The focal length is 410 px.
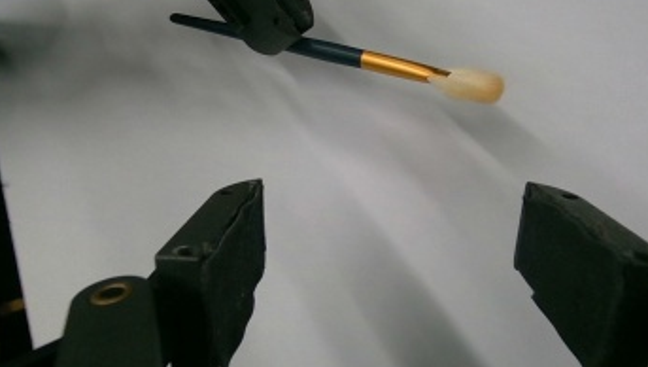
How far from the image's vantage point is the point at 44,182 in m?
0.23

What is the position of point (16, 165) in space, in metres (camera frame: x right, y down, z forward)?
(-0.171, -0.010, 0.239)

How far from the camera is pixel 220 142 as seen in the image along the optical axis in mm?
212

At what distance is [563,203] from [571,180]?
3.55 inches

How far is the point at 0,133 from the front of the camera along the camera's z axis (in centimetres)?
25.7

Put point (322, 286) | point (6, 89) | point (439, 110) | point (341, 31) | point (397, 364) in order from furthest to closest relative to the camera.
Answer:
point (6, 89)
point (341, 31)
point (439, 110)
point (322, 286)
point (397, 364)

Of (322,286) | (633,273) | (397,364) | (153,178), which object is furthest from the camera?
(153,178)

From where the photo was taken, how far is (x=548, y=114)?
17.4 centimetres

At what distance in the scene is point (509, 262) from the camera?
0.15m

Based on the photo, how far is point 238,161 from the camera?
202 mm

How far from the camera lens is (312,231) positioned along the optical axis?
17.4 cm

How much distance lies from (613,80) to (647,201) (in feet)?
0.20

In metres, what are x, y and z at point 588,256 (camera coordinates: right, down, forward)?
(0.047, 0.013, 0.071)

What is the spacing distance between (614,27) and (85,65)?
308 mm

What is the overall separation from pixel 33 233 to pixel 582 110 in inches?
10.42

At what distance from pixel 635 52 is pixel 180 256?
0.21m

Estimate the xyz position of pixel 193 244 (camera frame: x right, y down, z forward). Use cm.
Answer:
(-2.2, 1.0, 7.1)

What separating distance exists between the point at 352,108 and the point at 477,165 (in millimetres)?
67

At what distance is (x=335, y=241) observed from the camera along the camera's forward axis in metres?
0.17

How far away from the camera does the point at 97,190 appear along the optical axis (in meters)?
0.22

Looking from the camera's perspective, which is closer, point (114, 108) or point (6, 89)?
point (114, 108)

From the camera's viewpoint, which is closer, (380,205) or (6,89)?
(380,205)

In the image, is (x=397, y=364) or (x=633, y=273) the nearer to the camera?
(x=633, y=273)
